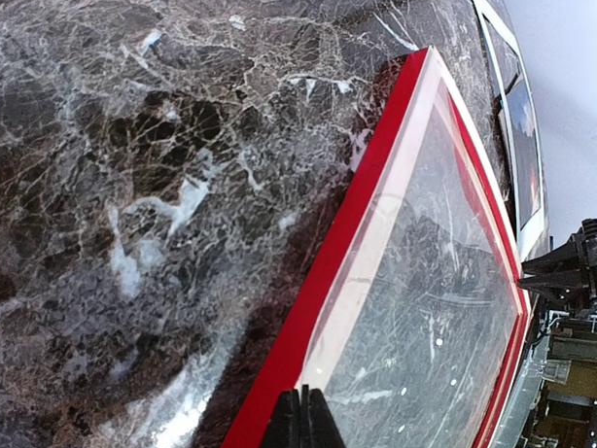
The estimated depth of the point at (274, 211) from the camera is 12 cm.
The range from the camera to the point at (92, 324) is 8 cm.
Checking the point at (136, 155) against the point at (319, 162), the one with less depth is the point at (136, 155).
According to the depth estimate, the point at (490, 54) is 34 cm from the camera.
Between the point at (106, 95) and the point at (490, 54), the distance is 44 cm.
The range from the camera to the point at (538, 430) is 258 cm.
